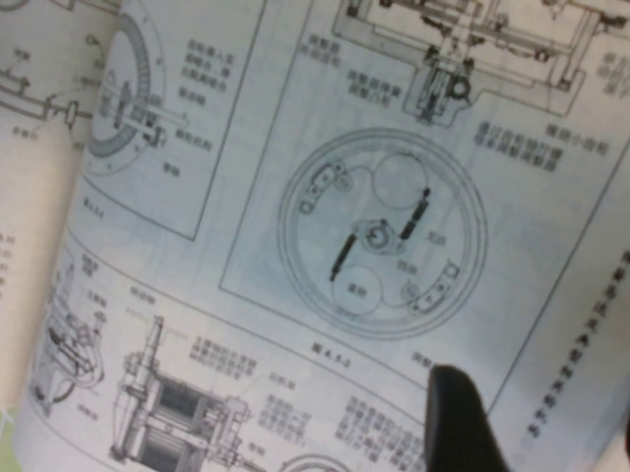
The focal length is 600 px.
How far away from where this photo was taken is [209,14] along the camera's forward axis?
143mm

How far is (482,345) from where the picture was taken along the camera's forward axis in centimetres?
13.8

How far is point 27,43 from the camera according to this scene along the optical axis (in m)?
0.176

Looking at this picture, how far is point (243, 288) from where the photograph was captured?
0.496ft

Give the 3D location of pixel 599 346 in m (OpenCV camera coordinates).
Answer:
(0.061, 0.021, 0.129)

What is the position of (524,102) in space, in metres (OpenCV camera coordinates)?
(0.045, -0.031, 0.128)

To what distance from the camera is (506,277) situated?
5.27 inches

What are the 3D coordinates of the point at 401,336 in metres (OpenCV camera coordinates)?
(0.021, 0.021, 0.144)

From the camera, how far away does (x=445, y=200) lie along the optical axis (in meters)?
0.136

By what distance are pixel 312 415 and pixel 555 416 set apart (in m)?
0.058

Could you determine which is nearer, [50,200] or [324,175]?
[324,175]

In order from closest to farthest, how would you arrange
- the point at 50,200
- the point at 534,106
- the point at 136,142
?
1. the point at 534,106
2. the point at 136,142
3. the point at 50,200

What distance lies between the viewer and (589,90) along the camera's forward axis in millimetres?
125

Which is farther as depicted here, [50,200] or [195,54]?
[50,200]

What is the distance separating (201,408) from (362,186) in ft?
0.243

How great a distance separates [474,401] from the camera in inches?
3.87

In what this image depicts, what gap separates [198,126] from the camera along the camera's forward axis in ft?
0.484

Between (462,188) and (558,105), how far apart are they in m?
0.026

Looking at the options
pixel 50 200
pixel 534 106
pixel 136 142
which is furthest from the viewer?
pixel 50 200

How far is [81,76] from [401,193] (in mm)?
105

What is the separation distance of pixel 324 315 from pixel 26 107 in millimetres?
112

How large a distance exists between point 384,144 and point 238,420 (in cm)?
8.1

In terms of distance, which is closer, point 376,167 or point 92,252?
point 376,167
